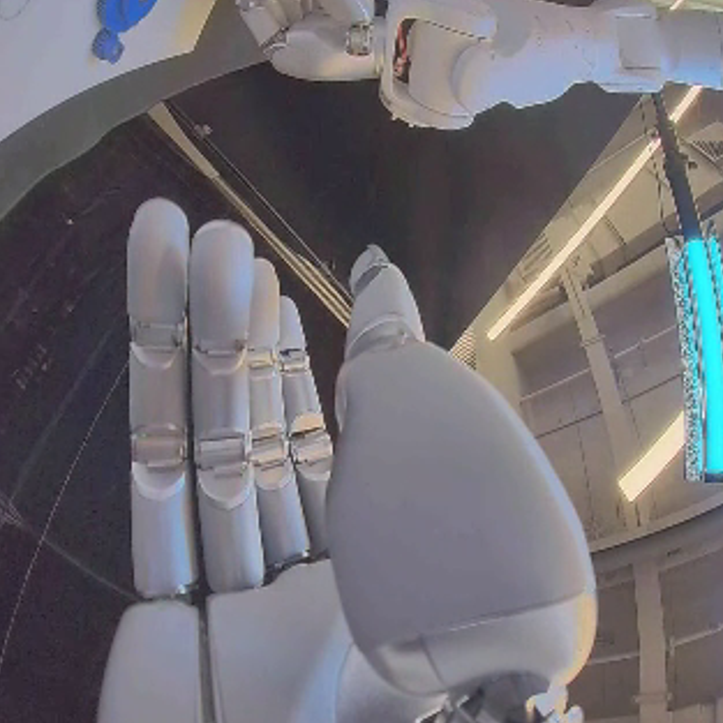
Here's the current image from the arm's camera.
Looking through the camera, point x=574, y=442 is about two hundred twenty-one centimetres away.
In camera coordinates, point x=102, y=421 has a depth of fifty-four centimetres.
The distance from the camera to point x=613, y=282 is two hundred thirty centimetres.
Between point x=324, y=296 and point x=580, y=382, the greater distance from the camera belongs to point x=580, y=382.
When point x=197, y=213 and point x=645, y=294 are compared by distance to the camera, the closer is point x=197, y=213.
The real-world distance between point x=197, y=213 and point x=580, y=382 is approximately two hundred eighty-seven centimetres.
